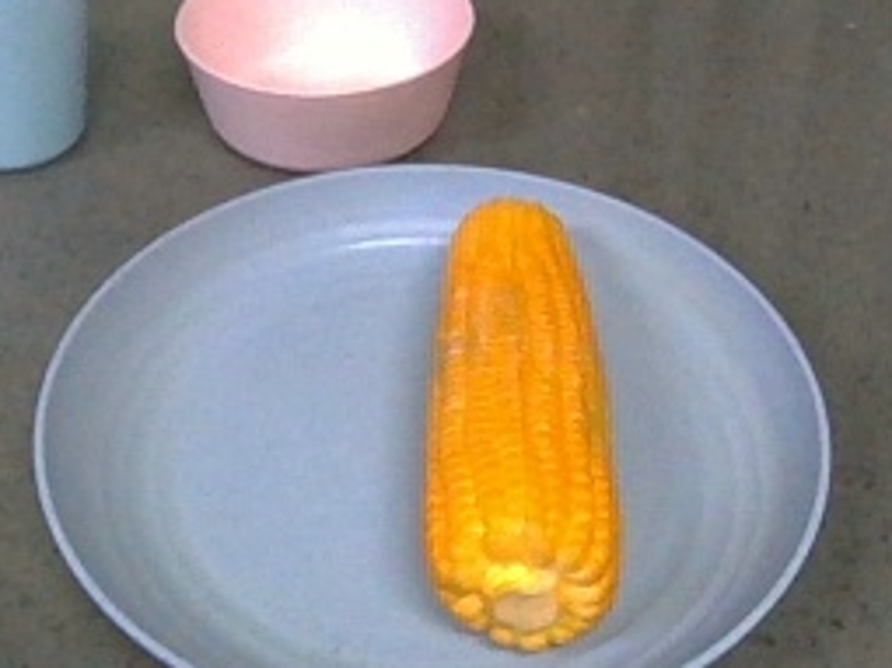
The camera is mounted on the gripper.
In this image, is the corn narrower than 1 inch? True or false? False.
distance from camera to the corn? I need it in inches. 13.4 inches.
